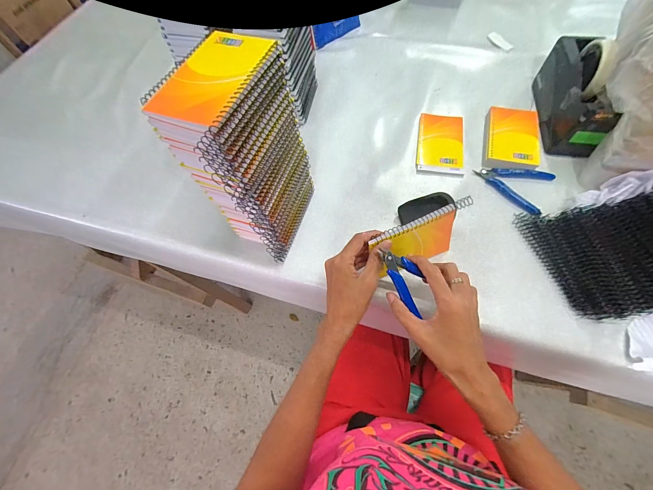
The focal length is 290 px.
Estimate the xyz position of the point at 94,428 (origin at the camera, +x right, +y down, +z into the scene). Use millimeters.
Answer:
(-815, 643, 1019)

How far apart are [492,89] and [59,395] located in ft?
5.372

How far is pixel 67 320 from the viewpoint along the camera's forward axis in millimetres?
1196

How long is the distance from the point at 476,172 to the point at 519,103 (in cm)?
20.2

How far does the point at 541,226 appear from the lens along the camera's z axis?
0.436m

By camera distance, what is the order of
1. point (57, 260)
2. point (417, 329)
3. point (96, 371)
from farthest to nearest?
1. point (57, 260)
2. point (96, 371)
3. point (417, 329)

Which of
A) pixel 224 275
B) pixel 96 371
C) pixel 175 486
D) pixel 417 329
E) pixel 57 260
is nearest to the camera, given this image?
pixel 417 329

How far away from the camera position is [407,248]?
1.363 ft

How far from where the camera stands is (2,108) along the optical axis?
0.624m

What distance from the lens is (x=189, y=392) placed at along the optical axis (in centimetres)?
108.2

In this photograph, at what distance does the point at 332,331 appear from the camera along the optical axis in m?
0.361

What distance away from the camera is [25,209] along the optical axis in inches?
20.76

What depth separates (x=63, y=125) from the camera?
0.608m

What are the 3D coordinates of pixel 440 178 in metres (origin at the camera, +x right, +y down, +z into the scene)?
(0.197, -0.115, 0.502)

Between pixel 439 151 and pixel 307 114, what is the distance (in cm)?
26.9

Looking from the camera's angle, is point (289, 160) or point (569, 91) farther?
point (569, 91)

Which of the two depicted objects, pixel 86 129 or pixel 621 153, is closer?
pixel 621 153

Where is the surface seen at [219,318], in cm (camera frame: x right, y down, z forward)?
(-44.3, 30.3, 120.3)

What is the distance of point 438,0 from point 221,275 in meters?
0.817

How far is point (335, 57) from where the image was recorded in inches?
26.02

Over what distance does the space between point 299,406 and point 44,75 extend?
926 mm

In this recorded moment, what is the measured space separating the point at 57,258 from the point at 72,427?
2.280 feet

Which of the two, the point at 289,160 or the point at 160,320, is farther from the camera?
the point at 160,320
